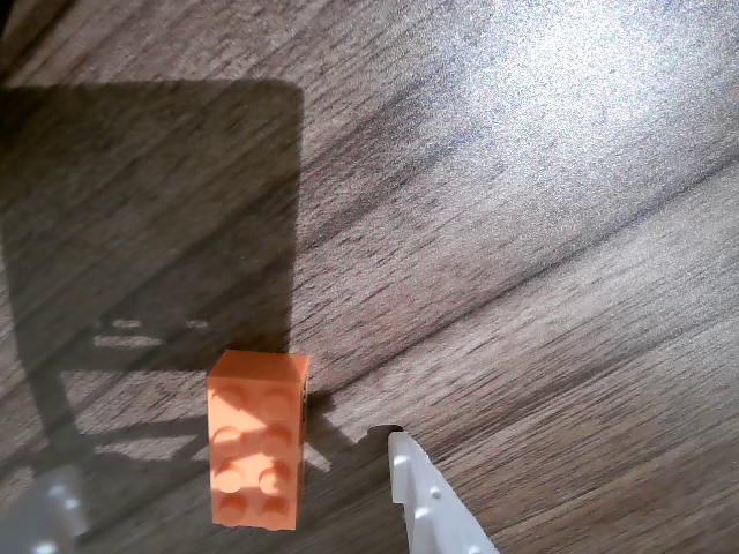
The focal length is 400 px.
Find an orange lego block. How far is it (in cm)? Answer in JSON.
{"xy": [258, 389], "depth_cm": 7.1}
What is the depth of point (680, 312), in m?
0.073
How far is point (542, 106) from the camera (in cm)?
6.3
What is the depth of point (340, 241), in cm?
7.2
